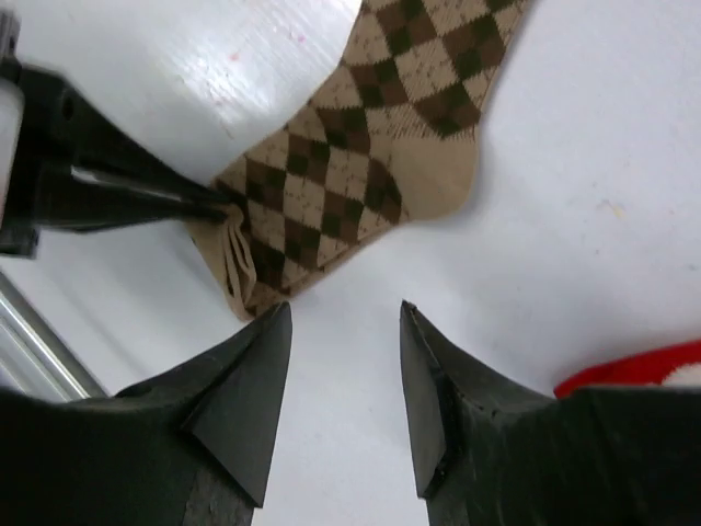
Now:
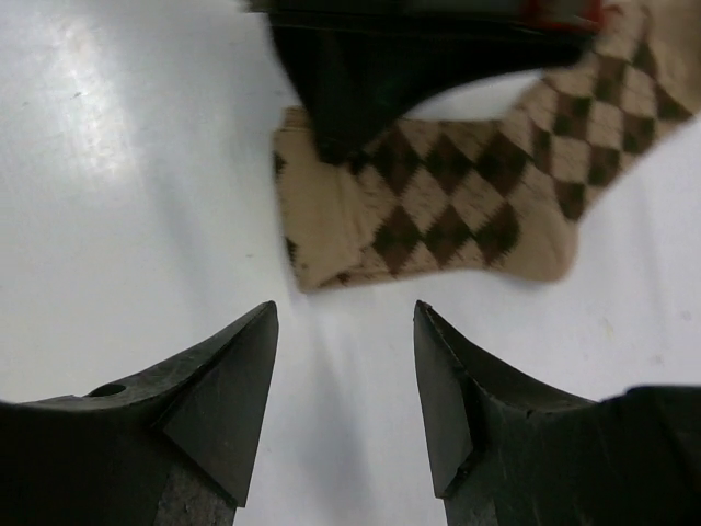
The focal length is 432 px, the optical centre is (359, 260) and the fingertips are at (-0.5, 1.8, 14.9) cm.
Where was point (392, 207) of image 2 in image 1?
[283, 222]
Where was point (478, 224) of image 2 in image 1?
[361, 192]
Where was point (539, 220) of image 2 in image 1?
[403, 160]
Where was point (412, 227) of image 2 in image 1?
[306, 229]
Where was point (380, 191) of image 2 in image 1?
[267, 215]
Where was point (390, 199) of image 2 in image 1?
[278, 217]
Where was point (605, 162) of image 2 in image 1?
[474, 41]
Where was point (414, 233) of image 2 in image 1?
[312, 232]
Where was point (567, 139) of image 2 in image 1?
[411, 51]
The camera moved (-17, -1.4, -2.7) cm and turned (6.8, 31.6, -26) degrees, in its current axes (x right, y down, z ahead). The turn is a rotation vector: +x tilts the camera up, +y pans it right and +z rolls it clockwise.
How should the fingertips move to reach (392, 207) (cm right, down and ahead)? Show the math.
Match in image 1: (283, 222)
Lens distortion: small
With the camera's turn undone = (283, 222) rotated by (-6.8, -31.6, 26) degrees = (12, 167)
Disparity in x = 12 − 392 = -380 px
Pixels from centre = 12 − 359 = -347 px
Depth = (focal length × move right − pixels from centre × move ahead) ÷ disparity = (432 × (-17) − (-347) × (-2.7)) ÷ (-380) = (-7344 − 936.9) ÷ (-380) = -8280.9 ÷ (-380) = 21.8 cm
Right of the camera = (x − centre x) × depth ÷ focal length = (392 − 359) × 21.8 ÷ 432 = 1.7 cm
Down from the camera = (y − centre y) × depth ÷ focal length = (207 − 260) × 21.8 ÷ 432 = -2.7 cm
Offset = (right, down, depth) − fingertips = (1.7, -2.7, 21.8) − (-0.5, 1.8, 14.9) = (2.2, -4.5, 6.9) cm
Between the fingers? no
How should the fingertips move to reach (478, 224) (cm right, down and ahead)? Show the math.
Match in image 1: (361, 192)
Lens distortion: small
With the camera's turn undone = (361, 192) rotated by (-6.8, -31.6, 26) degrees = (132, 187)
Disparity in x = 132 − 478 = -346 px
Pixels from centre = 132 − 359 = -227 px
Depth = (focal length × move right − pixels from centre × move ahead) ÷ disparity = (432 × (-17) − (-227) × (-2.7)) ÷ (-346) = (-7344 − 612.9) ÷ (-346) = -7956.9 ÷ (-346) = 23.0 cm
Right of the camera = (x − centre x) × depth ÷ focal length = (478 − 359) × 23.0 ÷ 432 = 6.3 cm
Down from the camera = (y − centre y) × depth ÷ focal length = (224 − 260) × 23.0 ÷ 432 = -1.9 cm
Offset = (right, down, depth) − fingertips = (6.3, -1.9, 23.0) − (-0.5, 1.8, 14.9) = (6.8, -3.7, 8.1) cm
Between the fingers? no
